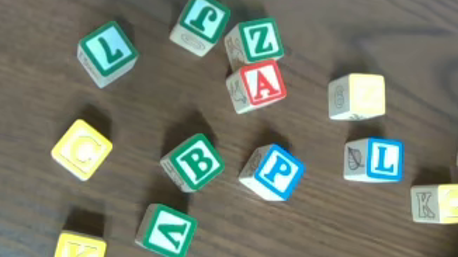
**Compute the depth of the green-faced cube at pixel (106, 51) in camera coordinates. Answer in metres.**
Around 0.305 m.

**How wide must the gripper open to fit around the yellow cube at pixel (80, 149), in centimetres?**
Around 3.1 cm.

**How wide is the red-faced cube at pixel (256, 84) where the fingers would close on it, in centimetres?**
Around 3.8 cm.

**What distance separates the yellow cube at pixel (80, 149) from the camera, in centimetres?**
Around 29.7 cm.

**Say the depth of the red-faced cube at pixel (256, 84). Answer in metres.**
Around 0.325 m.

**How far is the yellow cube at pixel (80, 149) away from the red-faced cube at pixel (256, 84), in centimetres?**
Around 13.2 cm.

